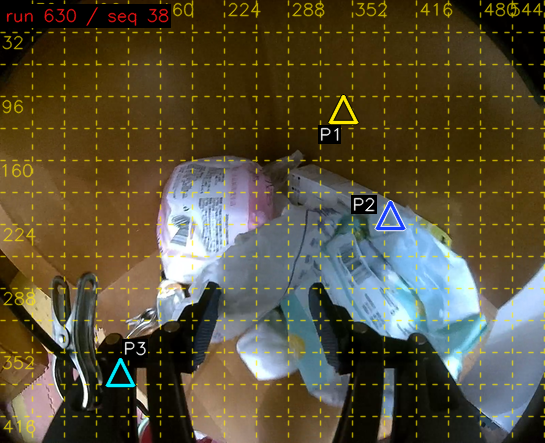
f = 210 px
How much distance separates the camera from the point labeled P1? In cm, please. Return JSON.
{"result_cm": 18.9}

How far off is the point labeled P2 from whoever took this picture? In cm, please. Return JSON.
{"result_cm": 14.3}

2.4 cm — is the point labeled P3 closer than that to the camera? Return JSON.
{"result": false}

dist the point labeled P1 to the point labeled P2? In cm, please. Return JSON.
{"result_cm": 13.1}

